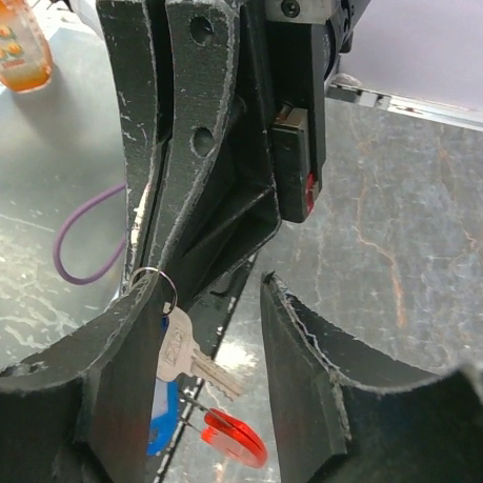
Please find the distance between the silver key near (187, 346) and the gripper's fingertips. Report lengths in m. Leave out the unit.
0.035
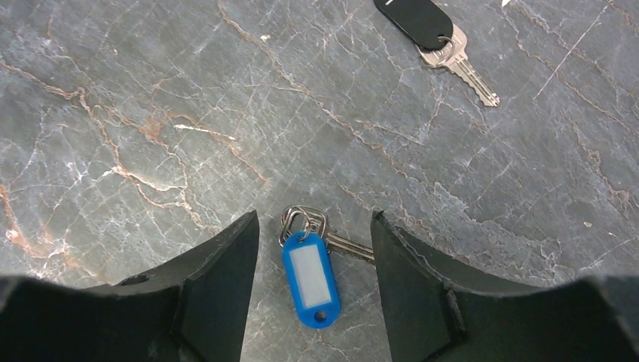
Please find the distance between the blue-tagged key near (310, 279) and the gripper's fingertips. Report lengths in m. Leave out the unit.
0.032
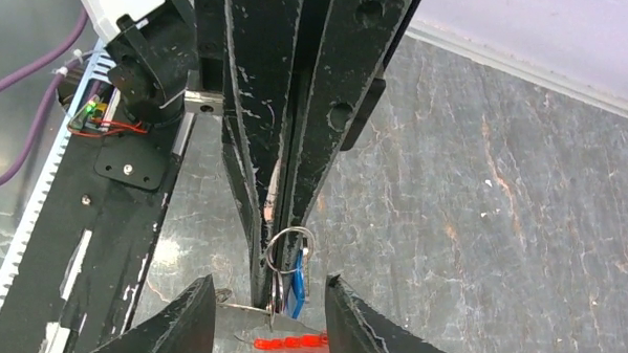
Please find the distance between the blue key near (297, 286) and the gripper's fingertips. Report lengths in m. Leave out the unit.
0.024
